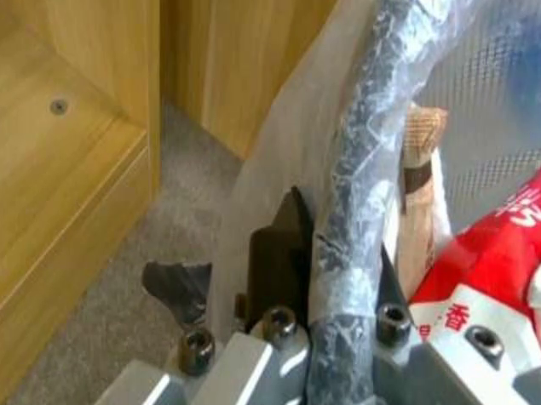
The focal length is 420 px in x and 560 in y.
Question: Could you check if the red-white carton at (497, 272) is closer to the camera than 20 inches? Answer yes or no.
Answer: yes

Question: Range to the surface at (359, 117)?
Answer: roughly 4.1 inches

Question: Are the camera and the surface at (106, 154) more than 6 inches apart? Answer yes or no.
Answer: yes

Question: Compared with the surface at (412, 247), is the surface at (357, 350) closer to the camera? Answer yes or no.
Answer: yes

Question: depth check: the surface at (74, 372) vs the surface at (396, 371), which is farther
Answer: the surface at (74, 372)

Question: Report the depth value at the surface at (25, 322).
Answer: roughly 12.4 inches

